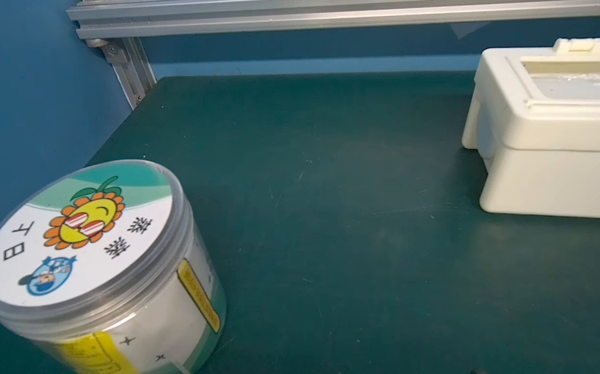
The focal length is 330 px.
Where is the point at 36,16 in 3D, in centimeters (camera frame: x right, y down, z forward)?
(-27.1, -16.5, 33.4)

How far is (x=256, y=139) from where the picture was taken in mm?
309

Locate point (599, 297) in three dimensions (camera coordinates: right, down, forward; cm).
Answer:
(16.6, 5.7, 18.1)

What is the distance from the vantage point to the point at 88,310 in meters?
0.118

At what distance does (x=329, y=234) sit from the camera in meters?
0.228

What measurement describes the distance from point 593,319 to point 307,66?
350 mm

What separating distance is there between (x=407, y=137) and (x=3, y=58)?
1.242ft

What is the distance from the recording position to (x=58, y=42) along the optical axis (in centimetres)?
35.6

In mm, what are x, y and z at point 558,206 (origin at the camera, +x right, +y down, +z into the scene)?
(165, 11, 208)

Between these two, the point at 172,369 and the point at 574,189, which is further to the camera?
the point at 574,189

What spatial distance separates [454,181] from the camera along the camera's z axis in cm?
24.8

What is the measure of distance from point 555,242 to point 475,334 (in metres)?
0.085

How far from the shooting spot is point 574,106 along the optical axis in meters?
0.169

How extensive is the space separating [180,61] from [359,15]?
238mm

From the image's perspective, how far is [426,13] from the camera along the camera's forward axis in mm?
330

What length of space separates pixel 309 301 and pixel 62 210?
0.134 metres

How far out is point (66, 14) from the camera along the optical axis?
0.365m

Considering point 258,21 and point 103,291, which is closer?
point 103,291

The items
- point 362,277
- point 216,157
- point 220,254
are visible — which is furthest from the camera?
point 216,157

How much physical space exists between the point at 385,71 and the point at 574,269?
252mm

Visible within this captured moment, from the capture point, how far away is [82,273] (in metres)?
0.123

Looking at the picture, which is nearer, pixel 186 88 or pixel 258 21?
pixel 258 21

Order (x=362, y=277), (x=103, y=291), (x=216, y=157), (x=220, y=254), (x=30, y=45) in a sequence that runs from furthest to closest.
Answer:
(x=30, y=45), (x=216, y=157), (x=220, y=254), (x=362, y=277), (x=103, y=291)
